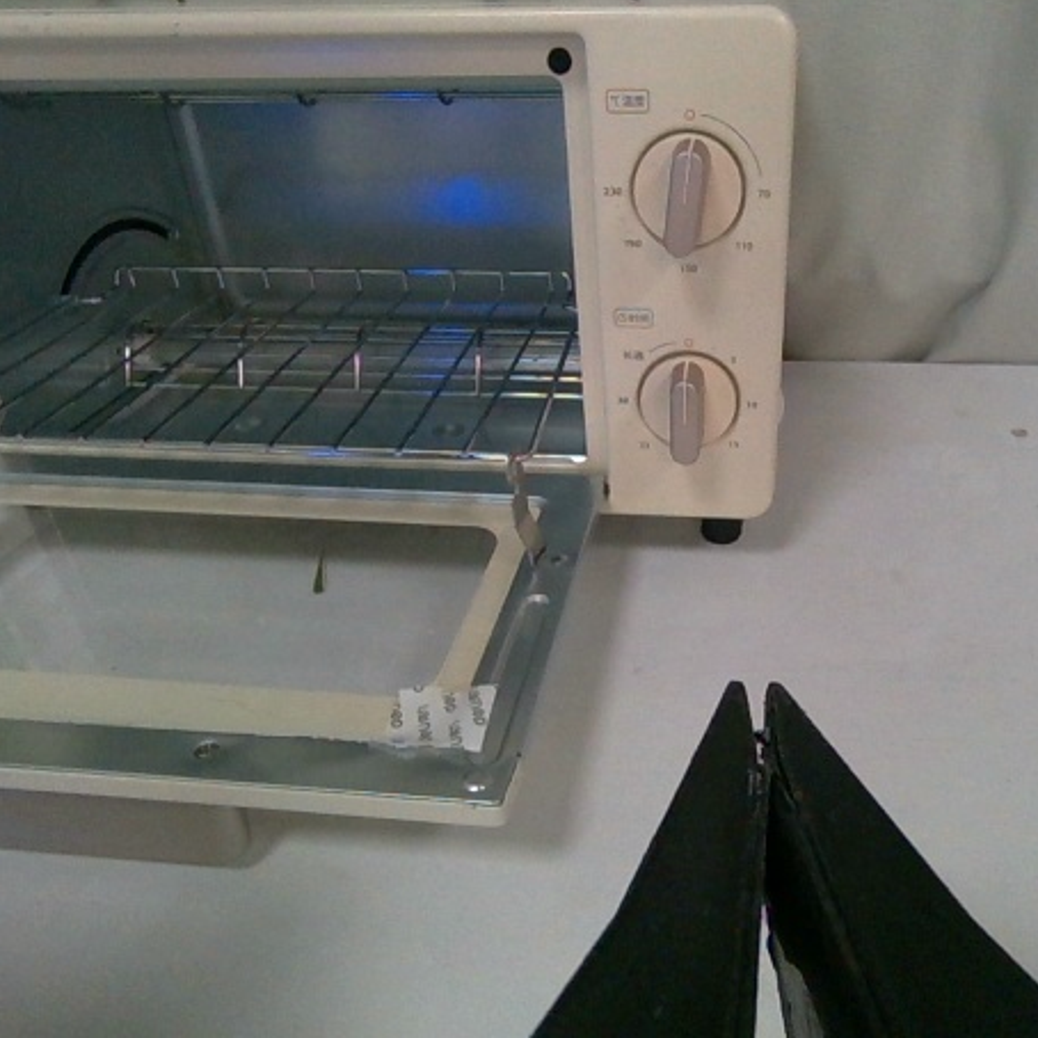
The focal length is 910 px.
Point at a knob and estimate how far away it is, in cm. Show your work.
Position in the image: (689, 174)
Edge pixels: (646, 228), (730, 150)
Size in the image = √((730 - 646)² + (228 - 150)²) = 115 px
Actual size ≈ 3.6 cm
Depth = focal length × actual size / size in the image = 910 × 3.6 / 115 = 28.5 cm
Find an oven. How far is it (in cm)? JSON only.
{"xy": [328, 300], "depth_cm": 52.3}
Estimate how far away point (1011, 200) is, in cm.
48.4
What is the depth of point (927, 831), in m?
0.271
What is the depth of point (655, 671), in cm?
32.6
